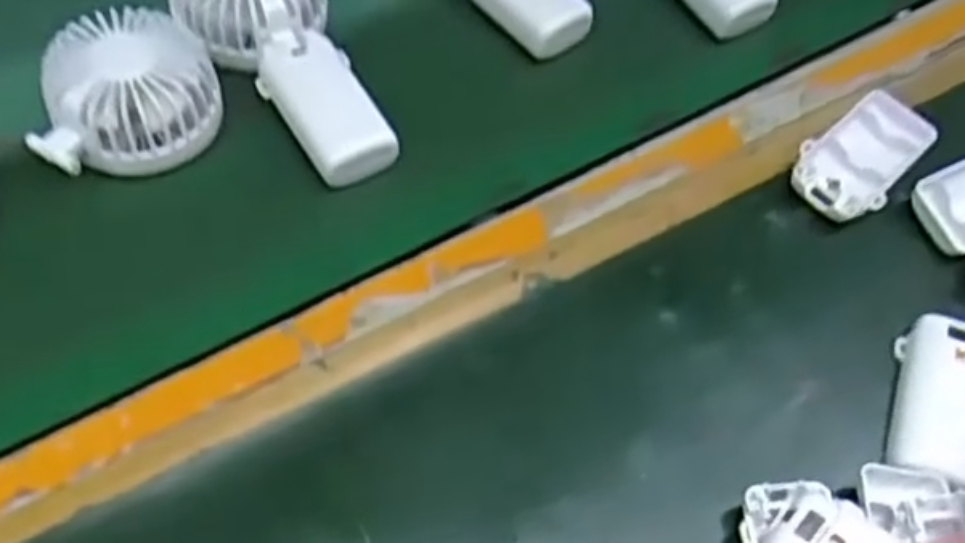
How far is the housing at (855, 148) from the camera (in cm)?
53.8
